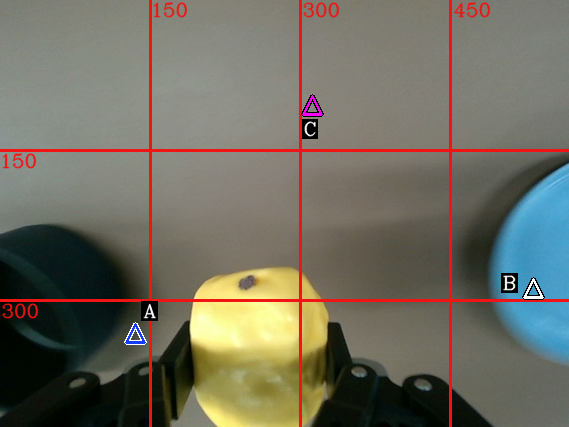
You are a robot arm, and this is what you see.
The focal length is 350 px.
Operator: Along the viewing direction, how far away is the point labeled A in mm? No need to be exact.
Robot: ~385 mm
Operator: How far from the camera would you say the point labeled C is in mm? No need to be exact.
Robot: ~304 mm
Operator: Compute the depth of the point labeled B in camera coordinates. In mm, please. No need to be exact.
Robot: ~311 mm
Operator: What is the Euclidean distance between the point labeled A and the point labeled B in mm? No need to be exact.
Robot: ~408 mm
